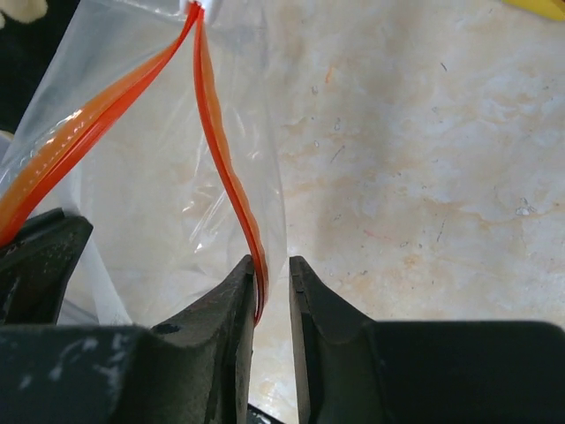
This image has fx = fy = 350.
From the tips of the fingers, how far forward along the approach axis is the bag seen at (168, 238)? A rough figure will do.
7 inches
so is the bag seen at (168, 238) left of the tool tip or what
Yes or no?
Yes
